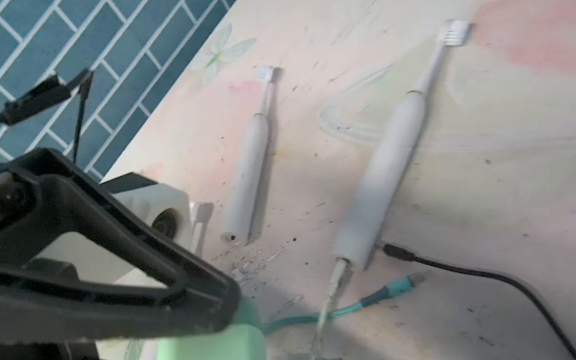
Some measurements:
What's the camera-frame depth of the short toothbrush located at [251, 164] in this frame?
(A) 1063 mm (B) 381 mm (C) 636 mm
B
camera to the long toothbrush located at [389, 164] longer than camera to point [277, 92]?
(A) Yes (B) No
B
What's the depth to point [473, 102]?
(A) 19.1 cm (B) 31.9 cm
B
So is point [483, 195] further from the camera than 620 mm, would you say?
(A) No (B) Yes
A
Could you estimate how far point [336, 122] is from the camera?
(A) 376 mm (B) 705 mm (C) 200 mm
A
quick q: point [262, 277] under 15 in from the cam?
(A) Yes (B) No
A
